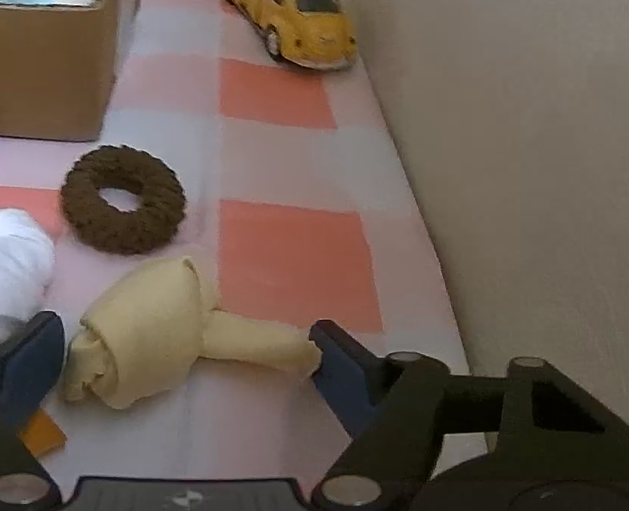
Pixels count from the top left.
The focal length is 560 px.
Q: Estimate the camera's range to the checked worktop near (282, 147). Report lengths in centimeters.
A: 23.9
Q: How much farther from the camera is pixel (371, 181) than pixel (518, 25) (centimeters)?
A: 6.7
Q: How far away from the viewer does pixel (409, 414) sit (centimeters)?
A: 8.1
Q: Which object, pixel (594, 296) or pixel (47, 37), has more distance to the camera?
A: pixel (47, 37)
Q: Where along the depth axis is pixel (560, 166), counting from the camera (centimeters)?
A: 15.3
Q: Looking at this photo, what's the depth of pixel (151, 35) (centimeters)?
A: 28.5
